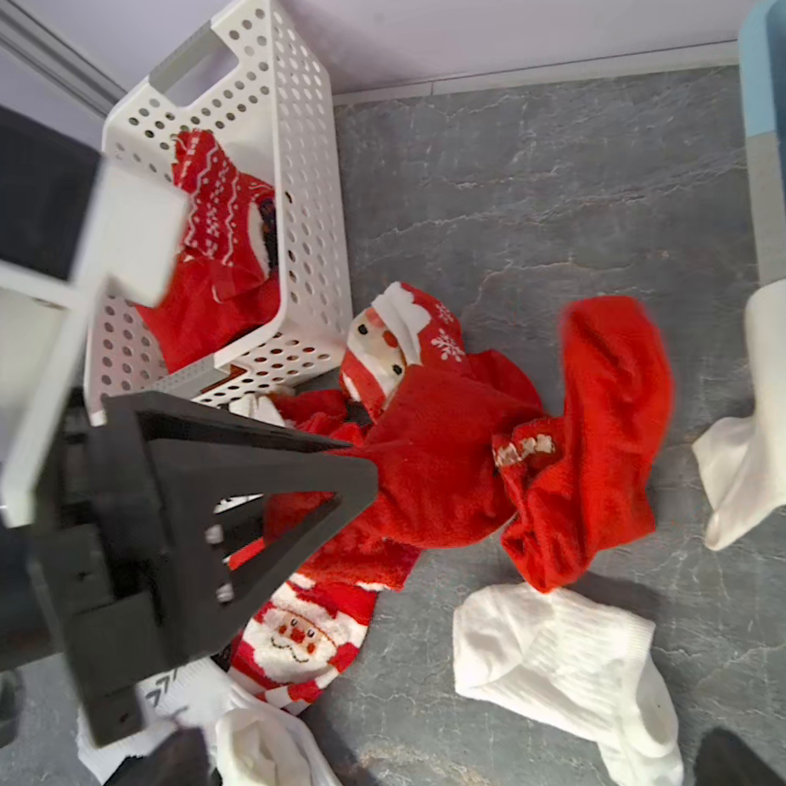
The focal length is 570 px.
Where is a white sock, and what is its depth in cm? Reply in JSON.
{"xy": [552, 657], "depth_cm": 28.5}
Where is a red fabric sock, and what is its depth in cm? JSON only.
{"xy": [574, 463], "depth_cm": 22.0}
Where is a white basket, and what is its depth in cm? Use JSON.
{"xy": [297, 148], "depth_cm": 41.7}
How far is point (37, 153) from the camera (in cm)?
12.2
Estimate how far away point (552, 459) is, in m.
0.225
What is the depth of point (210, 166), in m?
0.387
